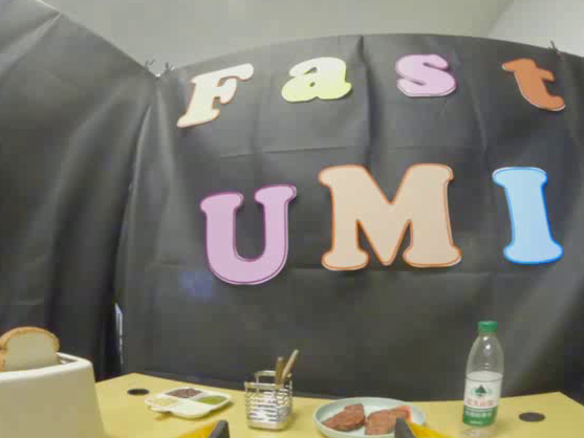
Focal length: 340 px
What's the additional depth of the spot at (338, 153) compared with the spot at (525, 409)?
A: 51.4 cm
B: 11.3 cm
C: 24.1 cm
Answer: A: 51.4 cm
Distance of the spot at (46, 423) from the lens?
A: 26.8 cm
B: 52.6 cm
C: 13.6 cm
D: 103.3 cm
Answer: A: 26.8 cm
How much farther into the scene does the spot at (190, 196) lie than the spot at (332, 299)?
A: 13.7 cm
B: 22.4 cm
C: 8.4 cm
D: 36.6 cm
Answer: B: 22.4 cm
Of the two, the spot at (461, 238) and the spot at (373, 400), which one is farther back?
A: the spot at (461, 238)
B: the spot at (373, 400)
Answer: A: the spot at (461, 238)
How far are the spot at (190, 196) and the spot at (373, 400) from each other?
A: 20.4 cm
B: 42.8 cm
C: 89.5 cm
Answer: C: 89.5 cm
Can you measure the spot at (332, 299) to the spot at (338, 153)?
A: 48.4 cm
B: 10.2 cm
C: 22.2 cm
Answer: A: 48.4 cm
